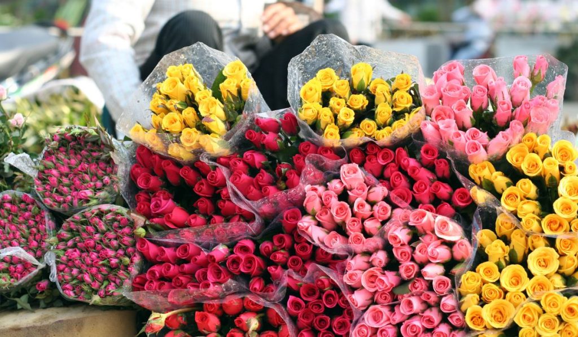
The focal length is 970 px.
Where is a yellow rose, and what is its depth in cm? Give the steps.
Location: (498, 313)
Endpoints: (482, 316), (515, 309)
Apparent size = √((515 - 482)² + (316 - 309)²) = 34 px
Physical size ≈ 4.5 cm
Distance = focal length × physical size / apparent size = 970 × 4.5 / 34 = 128.4 cm
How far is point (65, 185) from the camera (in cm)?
156.8
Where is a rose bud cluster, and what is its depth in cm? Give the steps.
Location: (183, 193)
Endpoints: (130, 174), (254, 218)
Apparent size = √((254 - 130)² + (218 - 174)²) = 132 px
Physical size ≈ 20.1 cm
Distance = focal length × physical size / apparent size = 970 × 20.1 / 132 = 147.7 cm
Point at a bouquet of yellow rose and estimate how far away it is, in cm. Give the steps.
Location: (192, 104)
Endpoints: (129, 135), (249, 77)
Apparent size = √((249 - 129)² + (135 - 77)²) = 133 px
Physical size ≈ 20.8 cm
Distance = focal length × physical size / apparent size = 970 × 20.8 / 133 = 151.7 cm
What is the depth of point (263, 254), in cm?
142.4
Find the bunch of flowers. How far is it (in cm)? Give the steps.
Location: (488, 107)
Endpoints: (423, 122), (562, 92)
Apparent size = √((562 - 423)² + (122 - 92)²) = 142 px
Physical size ≈ 21.1 cm
Distance = focal length × physical size / apparent size = 970 × 21.1 / 142 = 144.1 cm
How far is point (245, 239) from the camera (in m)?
1.443
